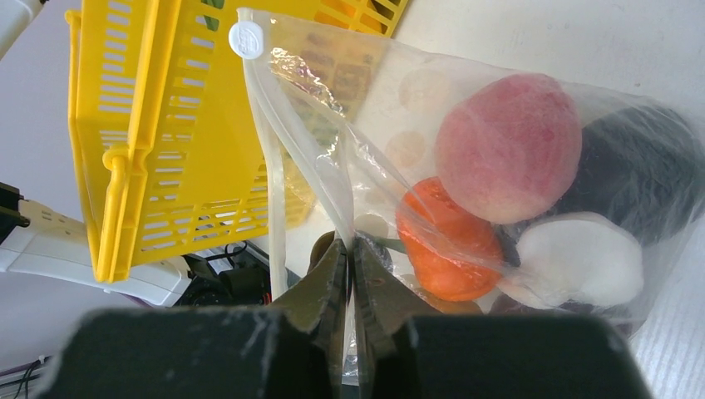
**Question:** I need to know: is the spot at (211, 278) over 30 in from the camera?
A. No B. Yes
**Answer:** A

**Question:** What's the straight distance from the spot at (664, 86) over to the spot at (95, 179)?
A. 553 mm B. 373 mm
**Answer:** A

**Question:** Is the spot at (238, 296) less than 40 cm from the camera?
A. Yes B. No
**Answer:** B

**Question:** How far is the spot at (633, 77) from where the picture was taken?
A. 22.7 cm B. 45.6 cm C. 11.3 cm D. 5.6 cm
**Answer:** A

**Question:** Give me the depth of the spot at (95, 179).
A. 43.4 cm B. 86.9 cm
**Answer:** A

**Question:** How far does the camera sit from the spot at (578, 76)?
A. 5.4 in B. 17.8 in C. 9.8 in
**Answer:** C

